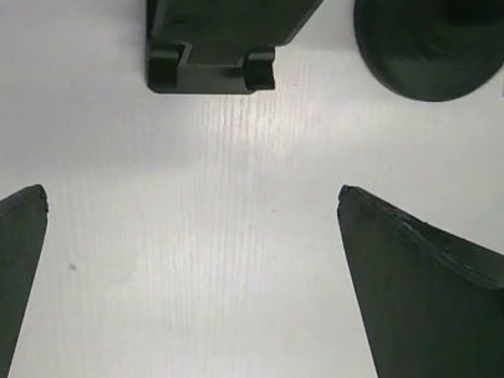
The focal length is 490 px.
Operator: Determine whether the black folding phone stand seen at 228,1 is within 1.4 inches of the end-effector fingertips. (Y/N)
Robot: N
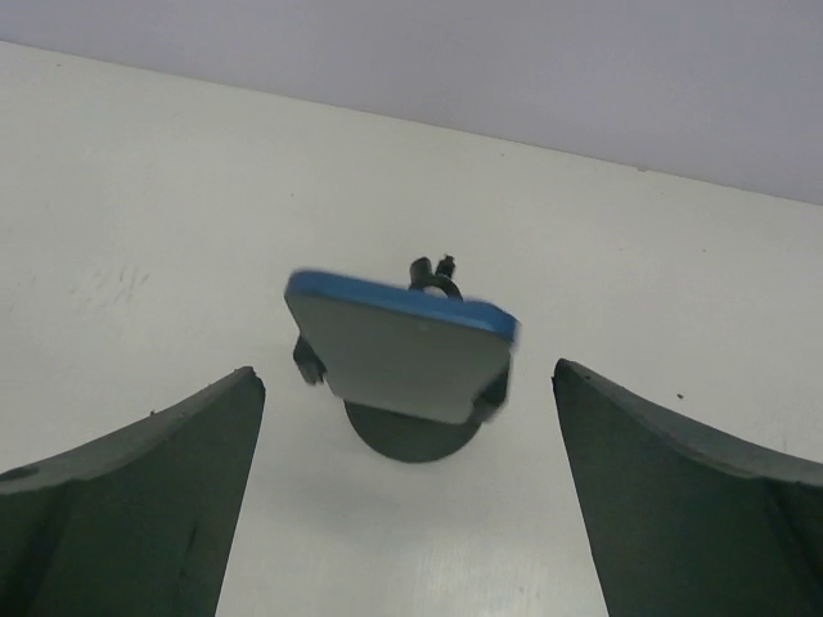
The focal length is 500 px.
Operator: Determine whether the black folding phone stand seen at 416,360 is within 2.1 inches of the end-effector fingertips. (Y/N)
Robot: Y
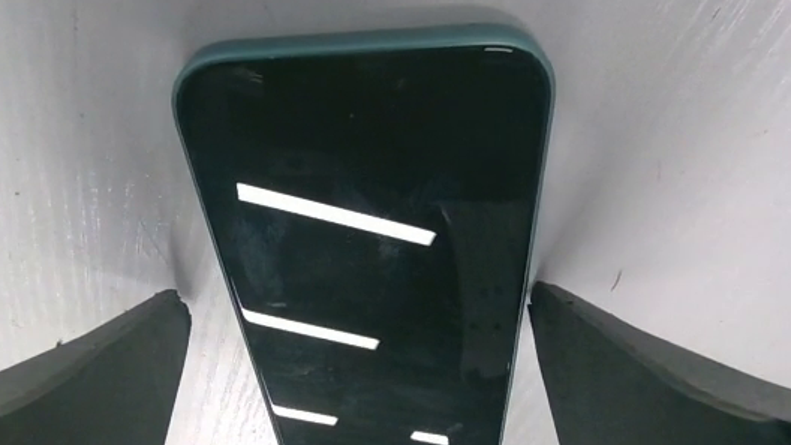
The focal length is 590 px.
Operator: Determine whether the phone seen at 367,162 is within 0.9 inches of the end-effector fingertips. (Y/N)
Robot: N
